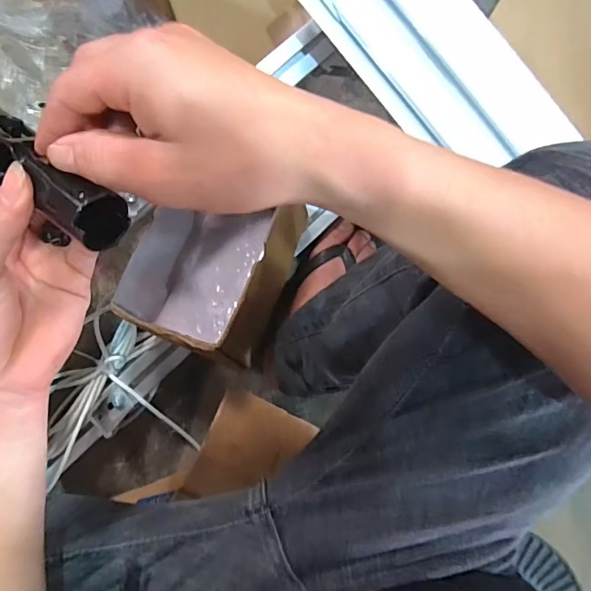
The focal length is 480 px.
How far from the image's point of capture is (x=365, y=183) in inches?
7.22

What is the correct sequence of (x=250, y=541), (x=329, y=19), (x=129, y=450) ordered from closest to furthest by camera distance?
1. (x=250, y=541)
2. (x=329, y=19)
3. (x=129, y=450)

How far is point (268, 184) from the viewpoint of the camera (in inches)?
6.97

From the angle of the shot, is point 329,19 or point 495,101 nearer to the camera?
point 329,19

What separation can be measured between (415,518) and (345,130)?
274mm

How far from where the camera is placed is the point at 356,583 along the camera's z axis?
36.8 centimetres

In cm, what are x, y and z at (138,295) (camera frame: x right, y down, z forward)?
(-18.0, -0.2, 52.0)

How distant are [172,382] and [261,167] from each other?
0.524 m

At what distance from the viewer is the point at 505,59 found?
452mm

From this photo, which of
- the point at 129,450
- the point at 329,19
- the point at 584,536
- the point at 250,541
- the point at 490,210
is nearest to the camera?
the point at 490,210

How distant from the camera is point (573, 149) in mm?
293

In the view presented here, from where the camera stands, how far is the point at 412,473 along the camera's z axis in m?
0.353

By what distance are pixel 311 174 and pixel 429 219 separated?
5.1 centimetres

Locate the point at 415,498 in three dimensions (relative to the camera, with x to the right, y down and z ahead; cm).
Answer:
(7.1, 12.6, 35.5)

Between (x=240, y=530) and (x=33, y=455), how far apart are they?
0.177 metres

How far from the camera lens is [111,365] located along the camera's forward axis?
58.2 cm

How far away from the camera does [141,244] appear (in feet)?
1.647

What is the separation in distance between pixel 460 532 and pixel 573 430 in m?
0.106

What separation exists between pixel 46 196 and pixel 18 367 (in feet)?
0.296

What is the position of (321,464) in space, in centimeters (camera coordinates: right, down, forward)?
(1.3, 12.0, 38.6)

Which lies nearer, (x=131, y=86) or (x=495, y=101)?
(x=131, y=86)

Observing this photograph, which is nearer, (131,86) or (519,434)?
(131,86)

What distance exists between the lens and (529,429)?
1.075 ft
